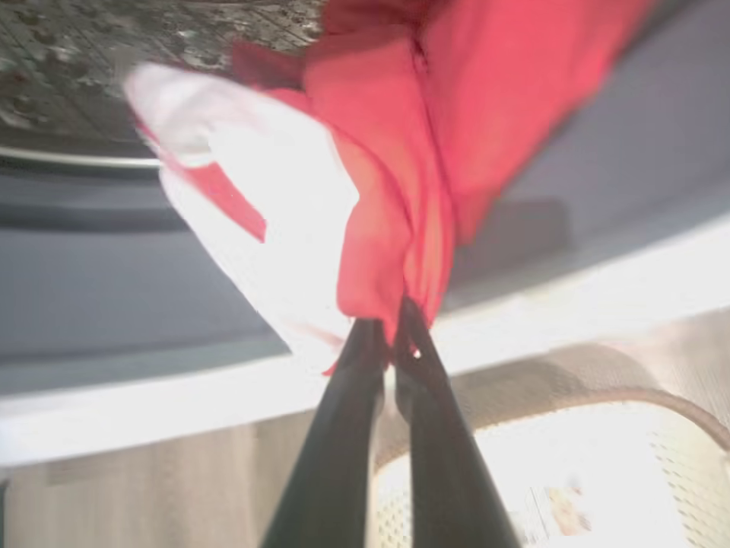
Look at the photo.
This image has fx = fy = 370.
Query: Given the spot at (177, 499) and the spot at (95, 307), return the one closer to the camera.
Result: The spot at (95, 307).
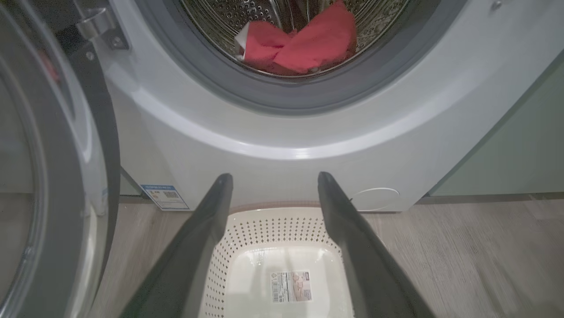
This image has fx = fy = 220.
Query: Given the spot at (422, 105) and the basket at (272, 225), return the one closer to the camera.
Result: The spot at (422, 105).
